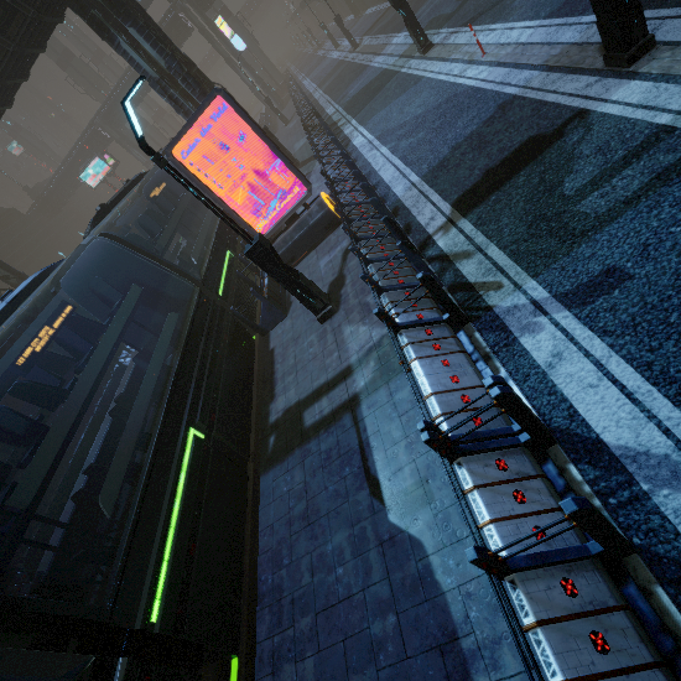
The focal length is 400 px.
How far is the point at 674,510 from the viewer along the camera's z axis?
3464mm

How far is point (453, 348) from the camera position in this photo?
19.0 ft

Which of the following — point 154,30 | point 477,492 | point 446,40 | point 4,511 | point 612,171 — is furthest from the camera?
point 446,40

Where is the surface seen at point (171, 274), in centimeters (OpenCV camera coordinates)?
(-444, -172, 1037)

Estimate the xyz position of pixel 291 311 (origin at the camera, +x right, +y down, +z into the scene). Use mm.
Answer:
(-1415, -822, 11372)

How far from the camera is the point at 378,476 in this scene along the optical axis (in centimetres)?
587

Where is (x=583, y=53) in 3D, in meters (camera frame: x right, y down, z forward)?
(5.17, -6.09, 8.61)

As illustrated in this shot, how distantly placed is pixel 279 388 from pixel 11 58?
15.5 meters

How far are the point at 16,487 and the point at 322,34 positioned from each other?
7814 centimetres

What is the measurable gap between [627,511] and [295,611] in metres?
4.36

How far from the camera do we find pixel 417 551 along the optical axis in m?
4.80

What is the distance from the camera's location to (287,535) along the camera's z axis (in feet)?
21.1

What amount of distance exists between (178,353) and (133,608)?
4928mm

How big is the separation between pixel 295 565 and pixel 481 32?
1692cm

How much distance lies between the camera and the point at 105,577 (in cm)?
656

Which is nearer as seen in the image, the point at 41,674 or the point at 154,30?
the point at 41,674

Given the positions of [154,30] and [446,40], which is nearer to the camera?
[154,30]

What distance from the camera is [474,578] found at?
13.8 ft

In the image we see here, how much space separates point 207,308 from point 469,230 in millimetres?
6856

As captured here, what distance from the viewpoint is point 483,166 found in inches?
347

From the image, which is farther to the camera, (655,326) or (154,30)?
(154,30)

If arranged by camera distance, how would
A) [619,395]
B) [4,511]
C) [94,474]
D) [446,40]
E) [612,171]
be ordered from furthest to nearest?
[446,40] → [94,474] → [612,171] → [4,511] → [619,395]

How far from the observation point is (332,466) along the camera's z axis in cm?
664
